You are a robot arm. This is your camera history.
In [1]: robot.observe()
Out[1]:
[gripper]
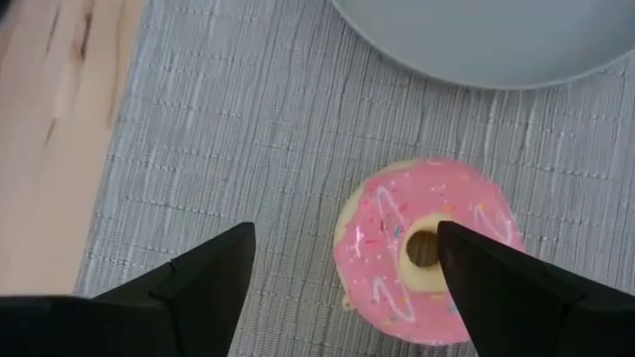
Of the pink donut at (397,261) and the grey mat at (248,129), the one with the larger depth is the grey mat.
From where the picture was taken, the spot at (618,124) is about 15.8 centimetres away.
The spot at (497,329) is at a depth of 7.5 centimetres.
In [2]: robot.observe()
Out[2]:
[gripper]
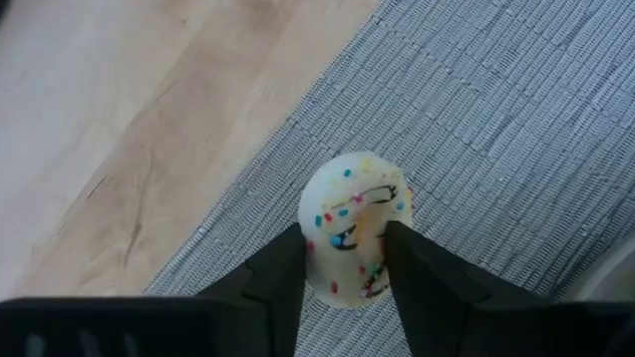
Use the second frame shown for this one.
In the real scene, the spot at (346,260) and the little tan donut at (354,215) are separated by 1.4 centimetres, point to point.
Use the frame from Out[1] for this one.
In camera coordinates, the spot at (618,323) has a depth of 4.8 centimetres.
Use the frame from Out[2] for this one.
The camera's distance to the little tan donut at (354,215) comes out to 10.1 centimetres.
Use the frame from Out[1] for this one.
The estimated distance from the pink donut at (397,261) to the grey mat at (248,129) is 9.8 centimetres.
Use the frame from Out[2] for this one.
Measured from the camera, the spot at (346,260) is 10.0 centimetres away.
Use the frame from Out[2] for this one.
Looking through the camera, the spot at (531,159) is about 12.4 centimetres away.
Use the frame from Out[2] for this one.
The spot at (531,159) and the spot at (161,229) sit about 14.6 centimetres from each other.
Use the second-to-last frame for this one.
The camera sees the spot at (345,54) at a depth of 17.0 centimetres.
